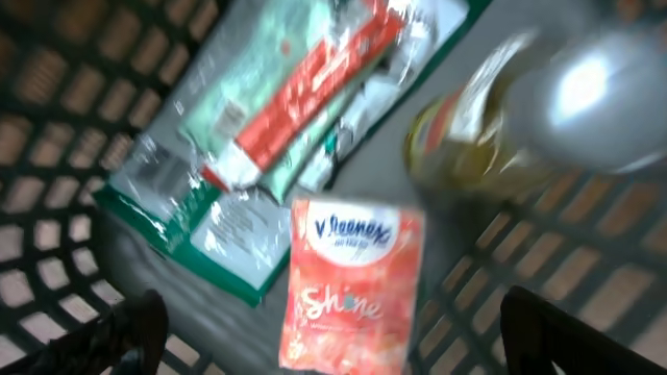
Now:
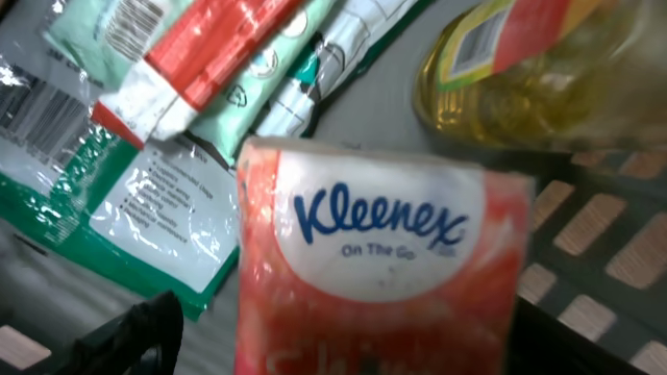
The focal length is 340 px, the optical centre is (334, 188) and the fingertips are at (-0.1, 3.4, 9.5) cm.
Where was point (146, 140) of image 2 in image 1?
[232, 189]
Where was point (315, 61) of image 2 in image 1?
[334, 138]
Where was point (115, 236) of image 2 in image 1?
[205, 249]
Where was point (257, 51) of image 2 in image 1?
[298, 135]
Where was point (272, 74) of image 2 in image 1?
[307, 147]
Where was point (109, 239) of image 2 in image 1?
[202, 250]
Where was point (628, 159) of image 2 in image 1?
[540, 199]
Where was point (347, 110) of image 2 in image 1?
[358, 165]
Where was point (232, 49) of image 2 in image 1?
[283, 135]
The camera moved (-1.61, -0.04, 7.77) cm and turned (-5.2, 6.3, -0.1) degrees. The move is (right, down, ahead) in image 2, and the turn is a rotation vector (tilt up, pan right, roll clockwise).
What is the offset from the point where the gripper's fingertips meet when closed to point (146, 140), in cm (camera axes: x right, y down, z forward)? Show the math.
Match in image 1: (232, 189)
Lens distortion: small
Without the rotation = (232, 189) rotated by (5.2, -6.3, 0.1) degrees = (189, 157)
Shift in x = 189 - 146 = 43 px
Pixels from centre = 189 - 334 = -145 px
Depth = (focal length · move right - pixels from centre · move ahead) / shift = (340 · (-1.61) - (-145) · 7.77) / 43 = (-547.4 - (-1126.65)) / 43 = 579.25 / 43 = 13.5 cm
Right of the camera = (x - centre x) · depth / focal length = (146 - 334) · 13.5 / 340 = -7.5 cm
Down from the camera = (y - centre y) · depth / focal length = (140 - 188) · 13.5 / 340 = -1.9 cm
Offset = (right, down, depth) - fingertips = (-7.5, -1.9, 13.5) - (-0.1, 3.4, 9.5) = (-7.4, -5.3, 4.0) cm
Between the fingers? no
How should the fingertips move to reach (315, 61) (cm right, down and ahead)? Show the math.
Match in image 1: (334, 138)
Lens distortion: small
Without the rotation = (334, 138) rotated by (5.2, -6.3, 0.1) degrees = (296, 105)
Shift in y = 105 - 61 = 44 px
Pixels from centre = 105 - 188 = -83 px
Depth = (focal length · move down - pixels from centre · move ahead) / shift = (340 · (-0.04) - (-83) · 7.77) / 44 = (-13.6 - (-644.91)) / 44 = 631.31 / 44 = 14.3 cm
Right of the camera = (x - centre x) · depth / focal length = (315 - 334) · 14.3 / 340 = -0.8 cm
Down from the camera = (y - centre y) · depth / focal length = (61 - 188) · 14.3 / 340 = -5.3 cm
Offset = (right, down, depth) - fingertips = (-0.8, -5.3, 14.3) - (-0.1, 3.4, 9.5) = (-0.7, -8.7, 4.8) cm
Between the fingers? no
